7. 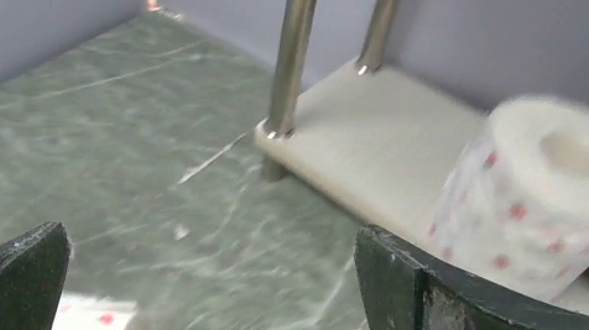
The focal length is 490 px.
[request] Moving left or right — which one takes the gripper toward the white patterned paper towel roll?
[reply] Right.
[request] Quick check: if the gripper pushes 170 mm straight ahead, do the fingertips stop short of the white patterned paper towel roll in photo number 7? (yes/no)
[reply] No.
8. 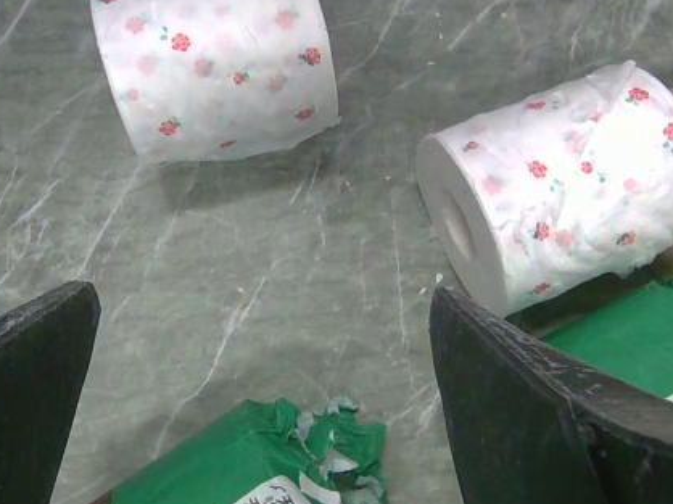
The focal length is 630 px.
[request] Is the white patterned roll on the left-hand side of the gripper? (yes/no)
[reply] Yes.
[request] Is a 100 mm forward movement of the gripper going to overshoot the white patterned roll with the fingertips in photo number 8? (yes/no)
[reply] No.
